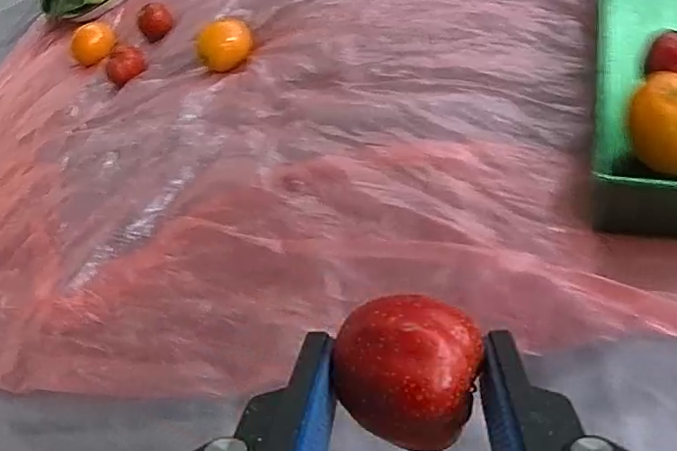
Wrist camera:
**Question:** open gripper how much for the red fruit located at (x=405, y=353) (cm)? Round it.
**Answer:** 3 cm

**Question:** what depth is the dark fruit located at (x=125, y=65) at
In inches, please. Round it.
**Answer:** 15 in

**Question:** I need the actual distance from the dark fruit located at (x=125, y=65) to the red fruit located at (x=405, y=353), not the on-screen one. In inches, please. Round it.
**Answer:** 14 in

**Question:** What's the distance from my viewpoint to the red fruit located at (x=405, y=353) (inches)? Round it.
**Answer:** 4 in

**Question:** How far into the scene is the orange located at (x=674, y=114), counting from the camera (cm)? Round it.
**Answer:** 20 cm

